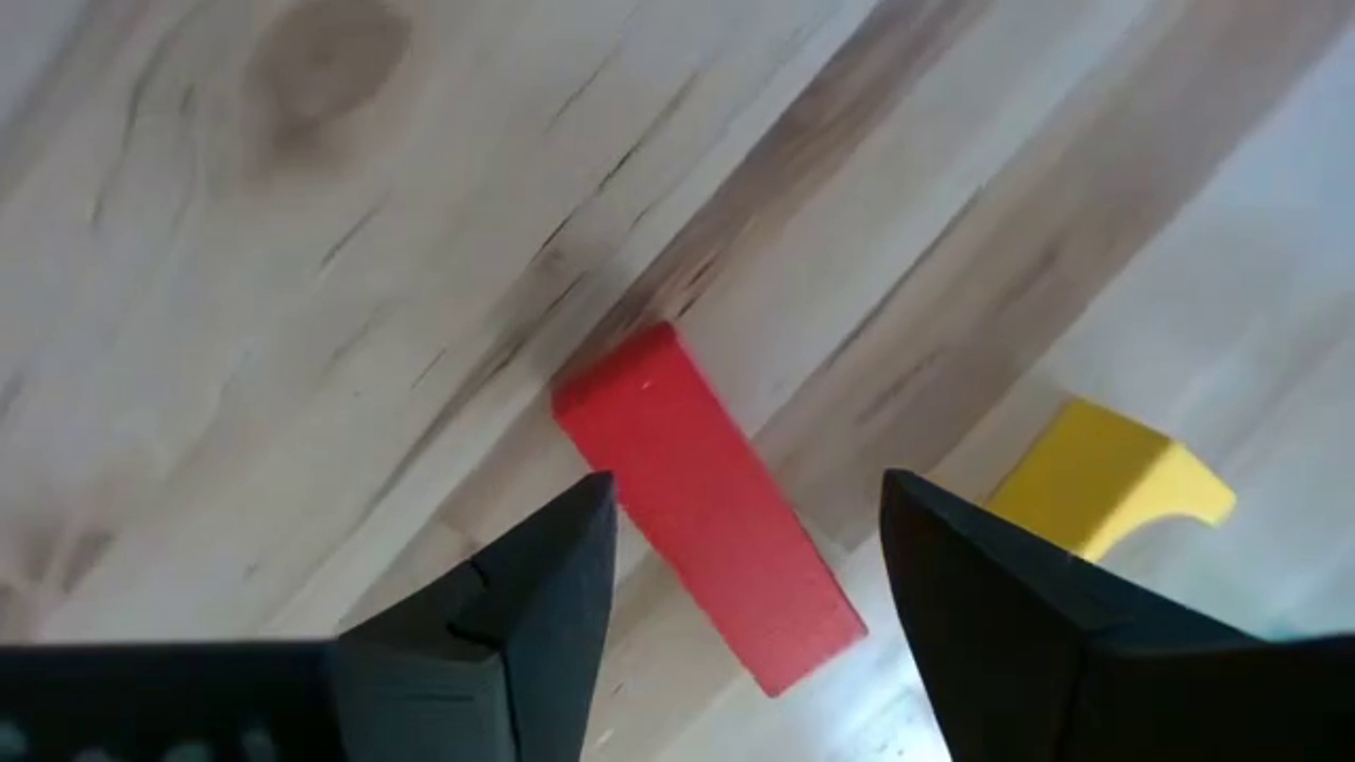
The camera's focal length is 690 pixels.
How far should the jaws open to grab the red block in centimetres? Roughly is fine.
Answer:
Close to 3 centimetres.
